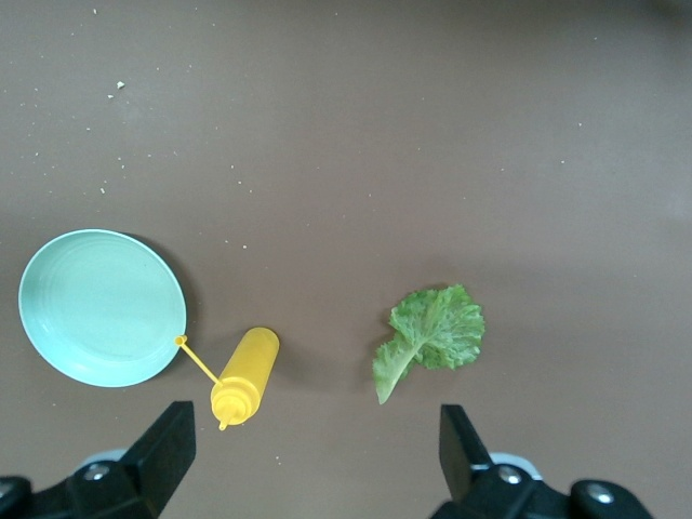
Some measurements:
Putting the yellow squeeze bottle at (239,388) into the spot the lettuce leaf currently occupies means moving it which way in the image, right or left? right
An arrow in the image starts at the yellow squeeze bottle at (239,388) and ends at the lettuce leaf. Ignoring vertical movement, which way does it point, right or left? right
